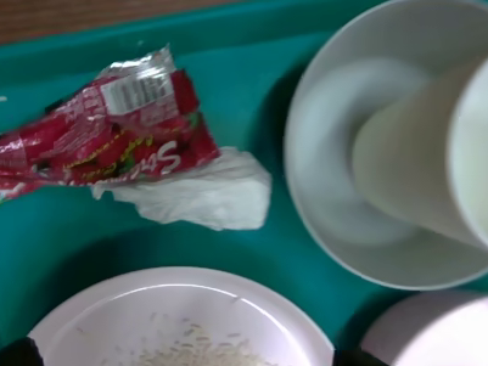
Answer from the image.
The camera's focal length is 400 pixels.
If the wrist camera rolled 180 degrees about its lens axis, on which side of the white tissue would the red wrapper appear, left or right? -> Right.
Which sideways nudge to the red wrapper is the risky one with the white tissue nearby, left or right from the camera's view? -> Right.
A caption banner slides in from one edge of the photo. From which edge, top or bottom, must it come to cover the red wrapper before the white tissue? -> Top.
